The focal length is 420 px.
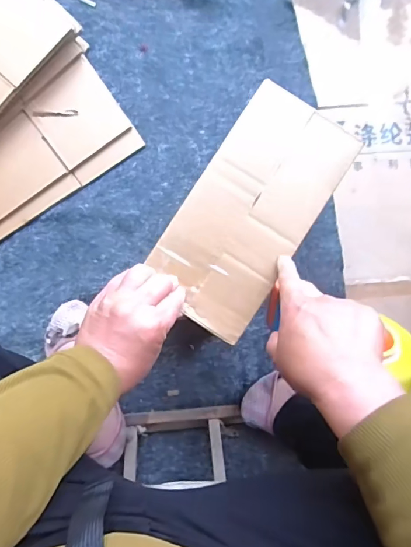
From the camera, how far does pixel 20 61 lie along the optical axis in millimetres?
614

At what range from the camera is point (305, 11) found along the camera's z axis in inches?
28.42

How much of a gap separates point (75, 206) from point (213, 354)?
1.068 feet

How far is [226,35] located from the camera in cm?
70.1

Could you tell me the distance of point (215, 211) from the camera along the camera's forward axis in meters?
0.450

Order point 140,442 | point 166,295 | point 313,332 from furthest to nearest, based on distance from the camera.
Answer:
point 140,442, point 166,295, point 313,332

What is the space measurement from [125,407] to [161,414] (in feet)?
0.198

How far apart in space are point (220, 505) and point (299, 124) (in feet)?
1.266

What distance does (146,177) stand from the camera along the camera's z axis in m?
0.686

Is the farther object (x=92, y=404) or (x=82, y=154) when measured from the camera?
(x=82, y=154)

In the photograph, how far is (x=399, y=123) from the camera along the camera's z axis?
72.0cm

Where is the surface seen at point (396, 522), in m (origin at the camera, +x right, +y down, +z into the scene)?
(0.118, 0.155, 0.261)

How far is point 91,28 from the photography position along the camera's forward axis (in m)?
0.696

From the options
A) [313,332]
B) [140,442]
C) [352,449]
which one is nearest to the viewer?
[352,449]

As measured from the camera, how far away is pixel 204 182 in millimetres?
450

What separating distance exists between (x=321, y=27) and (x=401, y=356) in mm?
597

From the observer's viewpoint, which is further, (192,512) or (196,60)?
(196,60)

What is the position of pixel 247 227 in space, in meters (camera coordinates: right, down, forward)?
(0.045, -0.049, 0.450)

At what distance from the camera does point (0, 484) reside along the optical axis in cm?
26.4

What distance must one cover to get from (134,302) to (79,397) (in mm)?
92

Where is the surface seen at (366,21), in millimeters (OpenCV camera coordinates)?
(278, -437, 726)

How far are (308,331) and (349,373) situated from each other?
0.048m

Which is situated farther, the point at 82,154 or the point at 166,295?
the point at 82,154
